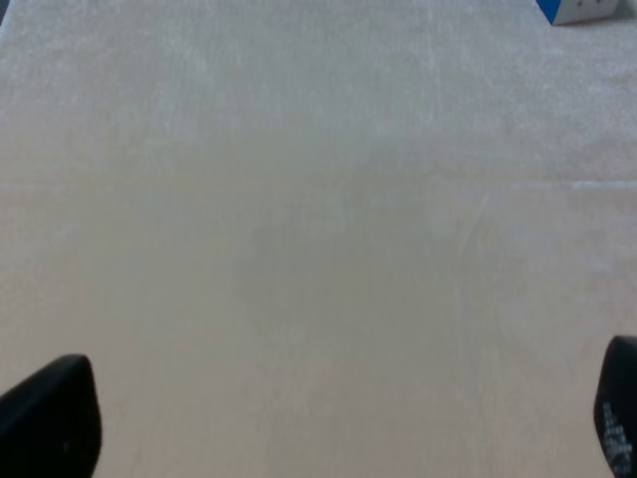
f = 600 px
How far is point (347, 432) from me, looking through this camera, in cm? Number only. 31.3
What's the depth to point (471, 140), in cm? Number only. 44.5
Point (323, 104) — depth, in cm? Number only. 47.1
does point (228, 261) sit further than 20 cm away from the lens Yes.
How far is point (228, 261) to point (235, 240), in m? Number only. 0.017
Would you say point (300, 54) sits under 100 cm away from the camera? Yes.
